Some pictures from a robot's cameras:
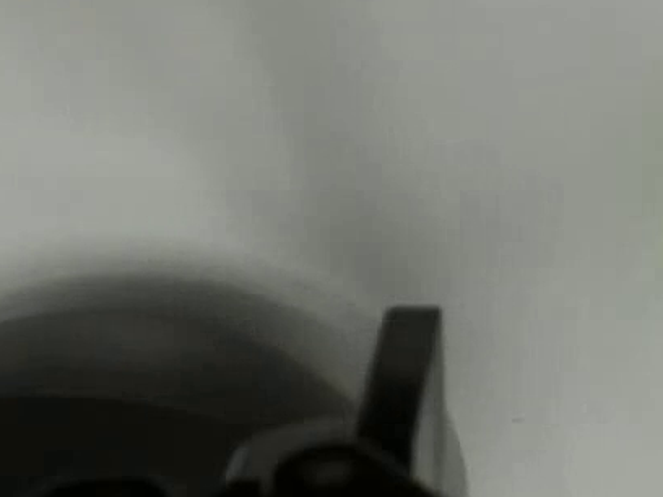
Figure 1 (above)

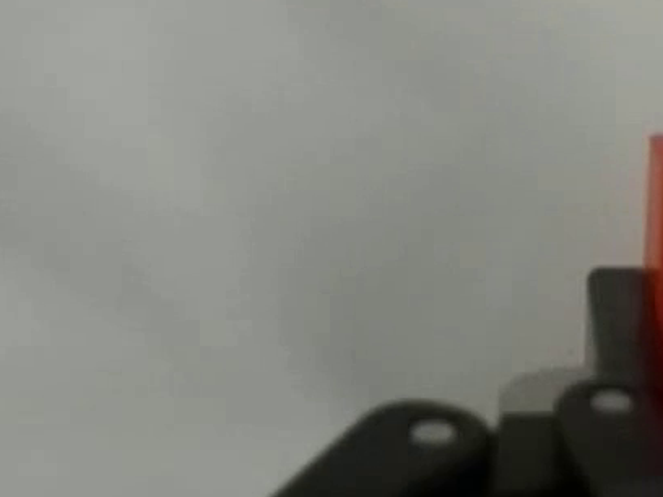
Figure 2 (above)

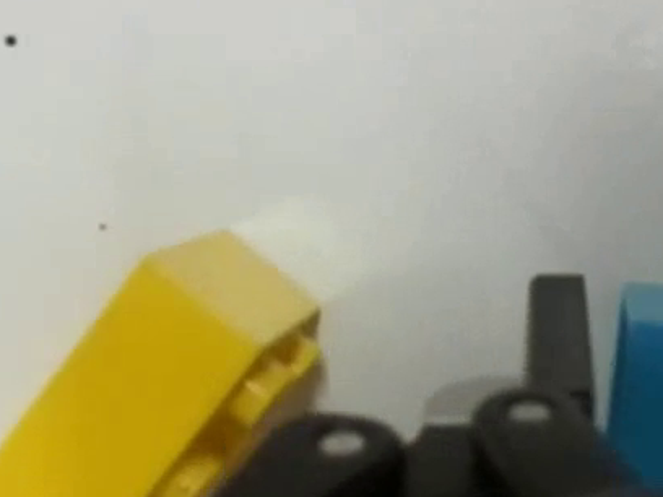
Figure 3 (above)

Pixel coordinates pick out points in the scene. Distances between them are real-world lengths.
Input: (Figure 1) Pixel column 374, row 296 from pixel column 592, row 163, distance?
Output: 6.6 cm
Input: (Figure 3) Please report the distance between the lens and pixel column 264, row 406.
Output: 16.0 cm
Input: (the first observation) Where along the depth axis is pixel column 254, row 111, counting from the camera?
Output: 28.4 cm
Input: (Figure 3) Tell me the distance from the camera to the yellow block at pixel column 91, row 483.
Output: 16.0 cm
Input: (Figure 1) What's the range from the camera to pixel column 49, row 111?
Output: 28.5 cm
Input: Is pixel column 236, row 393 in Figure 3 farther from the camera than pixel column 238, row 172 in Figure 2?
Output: nope
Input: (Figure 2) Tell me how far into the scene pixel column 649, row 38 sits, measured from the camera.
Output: 18.9 cm
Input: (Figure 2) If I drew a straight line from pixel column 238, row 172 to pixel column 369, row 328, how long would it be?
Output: 3.5 cm
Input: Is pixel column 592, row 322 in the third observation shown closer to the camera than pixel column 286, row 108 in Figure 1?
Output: yep
